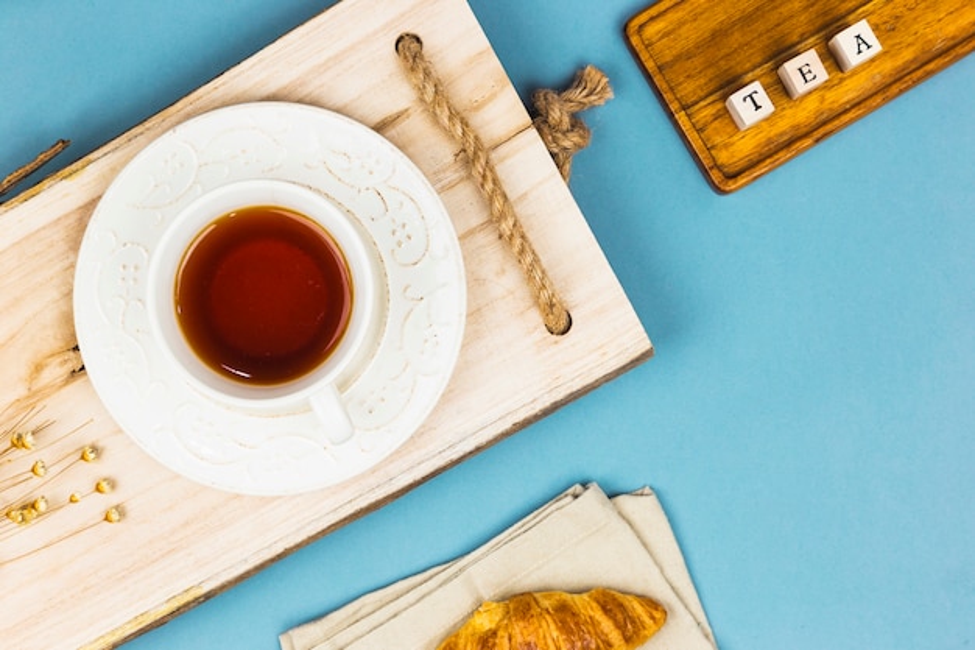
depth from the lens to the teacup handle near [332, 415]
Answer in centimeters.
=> 44.9
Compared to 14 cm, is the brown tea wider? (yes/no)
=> No.
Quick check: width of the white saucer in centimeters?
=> 16.1
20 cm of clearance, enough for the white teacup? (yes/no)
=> Yes.
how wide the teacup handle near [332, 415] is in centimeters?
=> 1.1
